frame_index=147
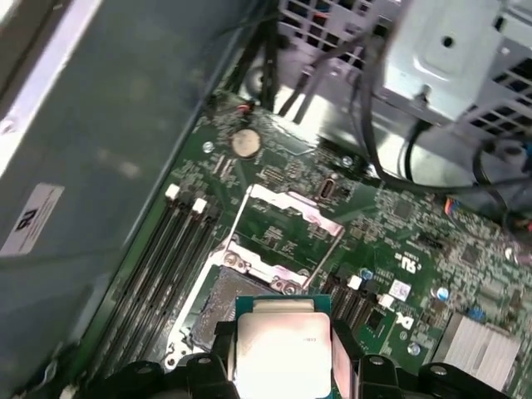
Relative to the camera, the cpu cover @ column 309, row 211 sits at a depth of 23.7 centimetres.
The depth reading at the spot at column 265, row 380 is 14.6 centimetres.
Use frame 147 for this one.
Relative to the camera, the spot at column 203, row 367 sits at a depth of 10.2 centimetres.
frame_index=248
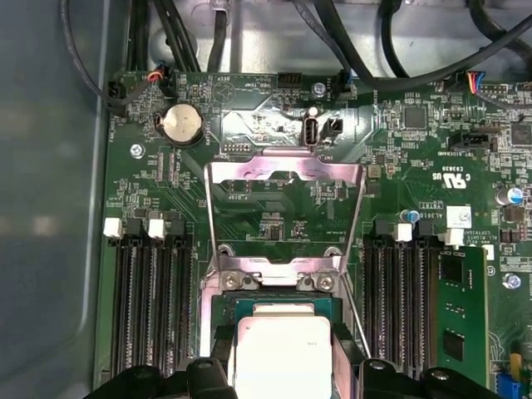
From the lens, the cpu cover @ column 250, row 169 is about 17.0 centimetres away.
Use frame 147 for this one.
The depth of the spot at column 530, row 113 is 20.9 centimetres.
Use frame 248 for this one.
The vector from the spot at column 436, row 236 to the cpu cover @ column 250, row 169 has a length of 9.8 centimetres.
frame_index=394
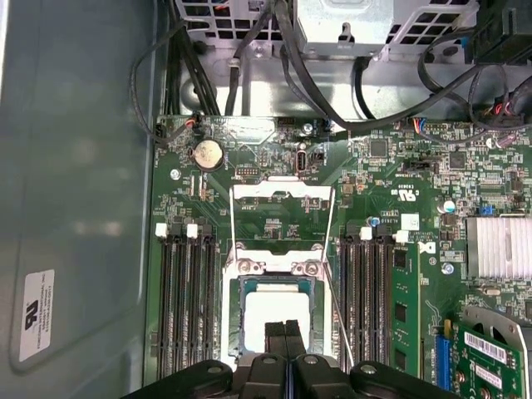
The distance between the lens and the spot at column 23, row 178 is 11.3 centimetres.
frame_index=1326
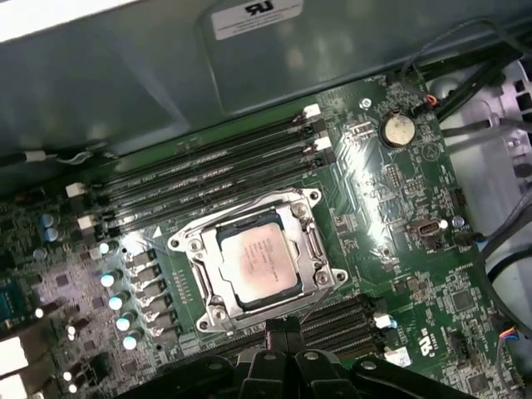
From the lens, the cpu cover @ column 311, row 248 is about 20.9 centimetres away.
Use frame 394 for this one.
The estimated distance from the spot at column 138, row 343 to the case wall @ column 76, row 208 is 11.8 centimetres.
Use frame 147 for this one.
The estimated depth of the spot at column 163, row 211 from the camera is 23.1 centimetres.
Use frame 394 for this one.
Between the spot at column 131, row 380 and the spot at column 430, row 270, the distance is 21.7 centimetres.
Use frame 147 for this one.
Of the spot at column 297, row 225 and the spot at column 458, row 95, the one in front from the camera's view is the spot at column 458, row 95.
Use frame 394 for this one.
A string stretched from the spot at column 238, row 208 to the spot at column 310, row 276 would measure 6.9 centimetres.
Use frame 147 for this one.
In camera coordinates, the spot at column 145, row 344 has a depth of 22.7 centimetres.
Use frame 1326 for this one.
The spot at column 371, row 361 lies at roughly 10.6 centimetres from the camera.
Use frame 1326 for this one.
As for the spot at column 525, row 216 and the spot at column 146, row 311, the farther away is the spot at column 146, row 311.
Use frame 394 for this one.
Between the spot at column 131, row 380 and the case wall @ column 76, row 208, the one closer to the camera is the case wall @ column 76, row 208.
